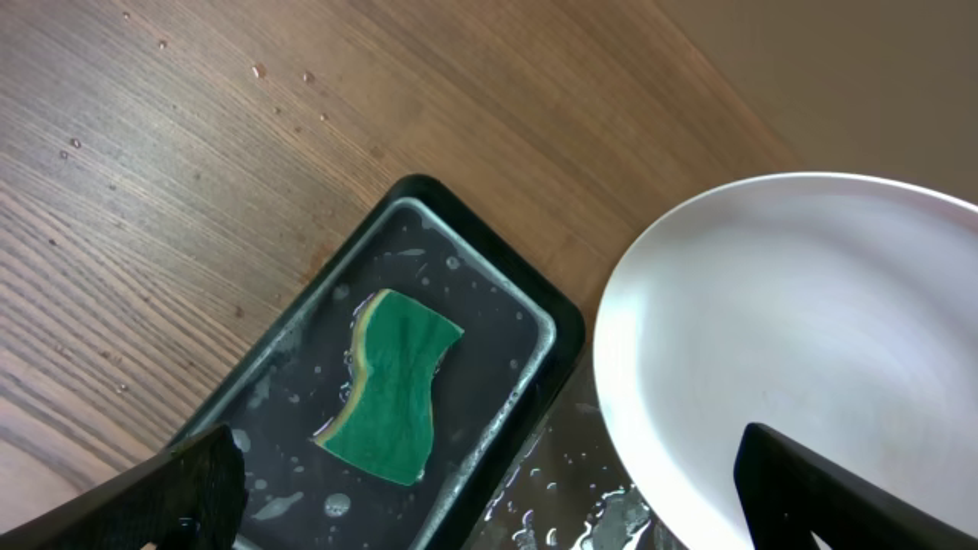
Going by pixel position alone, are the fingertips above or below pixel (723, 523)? above
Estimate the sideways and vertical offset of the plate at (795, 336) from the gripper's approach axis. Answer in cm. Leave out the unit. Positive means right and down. 12.4, 3.7
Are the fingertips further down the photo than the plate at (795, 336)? yes
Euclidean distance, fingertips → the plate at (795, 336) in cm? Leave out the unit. 16.2
